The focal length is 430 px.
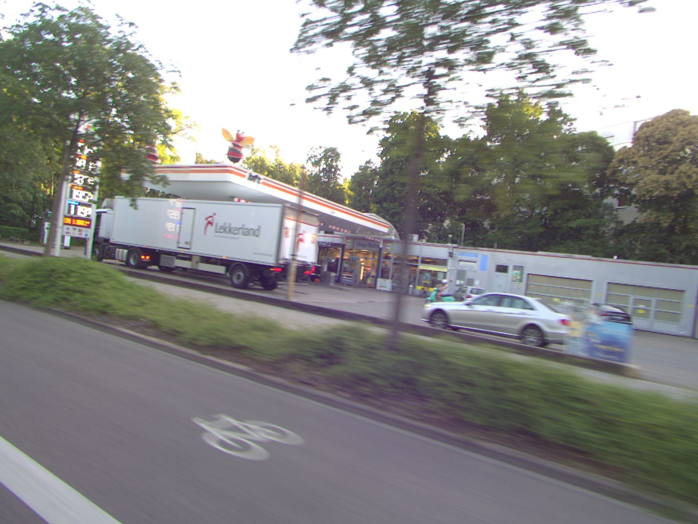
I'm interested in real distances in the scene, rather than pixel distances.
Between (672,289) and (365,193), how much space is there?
3454 centimetres

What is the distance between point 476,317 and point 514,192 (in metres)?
7.36

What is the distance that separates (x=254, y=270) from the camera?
758 inches

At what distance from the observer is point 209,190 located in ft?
70.8

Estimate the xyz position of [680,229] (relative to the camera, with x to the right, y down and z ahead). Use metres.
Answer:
(35.97, -3.36, 47.10)

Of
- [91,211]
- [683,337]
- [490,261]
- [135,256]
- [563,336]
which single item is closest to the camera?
[563,336]

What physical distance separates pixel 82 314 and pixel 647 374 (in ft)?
40.0

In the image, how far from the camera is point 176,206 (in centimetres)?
2149

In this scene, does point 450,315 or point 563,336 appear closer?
point 563,336

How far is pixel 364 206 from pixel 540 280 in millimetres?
26874

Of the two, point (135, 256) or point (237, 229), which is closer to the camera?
point (237, 229)

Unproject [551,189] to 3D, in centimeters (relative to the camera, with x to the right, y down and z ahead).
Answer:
(338, -117, 725)

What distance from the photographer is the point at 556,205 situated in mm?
45740

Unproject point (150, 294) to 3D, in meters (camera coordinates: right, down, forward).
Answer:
(-4.36, 0.69, 9.41)

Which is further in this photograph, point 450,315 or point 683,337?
point 683,337

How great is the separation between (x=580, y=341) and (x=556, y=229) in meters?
44.9

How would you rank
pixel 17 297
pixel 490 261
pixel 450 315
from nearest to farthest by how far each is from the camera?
pixel 17 297
pixel 450 315
pixel 490 261

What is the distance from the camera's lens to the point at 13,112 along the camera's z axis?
1062cm

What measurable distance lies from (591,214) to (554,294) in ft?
76.9

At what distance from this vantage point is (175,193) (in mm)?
23915

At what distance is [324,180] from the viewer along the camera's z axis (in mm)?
60040

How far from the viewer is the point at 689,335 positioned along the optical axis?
84.1ft

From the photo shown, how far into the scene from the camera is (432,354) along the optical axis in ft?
17.6
